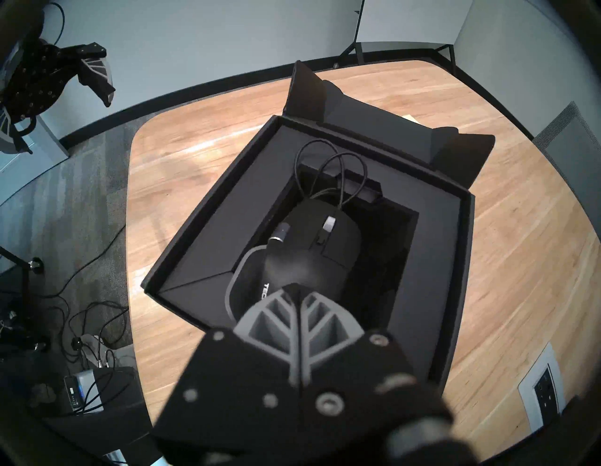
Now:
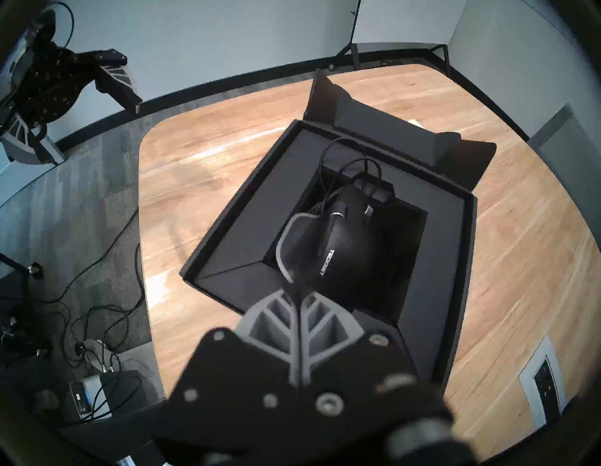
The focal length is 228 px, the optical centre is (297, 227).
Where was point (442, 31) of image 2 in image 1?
[447, 30]
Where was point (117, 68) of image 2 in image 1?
[96, 60]
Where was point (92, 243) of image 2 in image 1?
[92, 240]
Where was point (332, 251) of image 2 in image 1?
moved
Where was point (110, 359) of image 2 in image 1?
[106, 354]
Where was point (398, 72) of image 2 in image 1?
[398, 68]
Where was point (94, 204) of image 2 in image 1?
[96, 201]
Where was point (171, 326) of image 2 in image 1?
[150, 322]
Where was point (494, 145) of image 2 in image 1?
[493, 137]
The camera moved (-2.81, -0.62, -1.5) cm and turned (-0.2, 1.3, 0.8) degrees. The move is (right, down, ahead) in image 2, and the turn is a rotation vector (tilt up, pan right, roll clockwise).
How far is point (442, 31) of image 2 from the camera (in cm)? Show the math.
Match in image 1: (447, 30)
Lens distortion: too large to triangulate
Estimated depth ≈ 167.1 cm
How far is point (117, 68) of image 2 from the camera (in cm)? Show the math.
Match in image 1: (96, 60)
Lens distortion: too large to triangulate
Estimated depth ≈ 16.9 cm
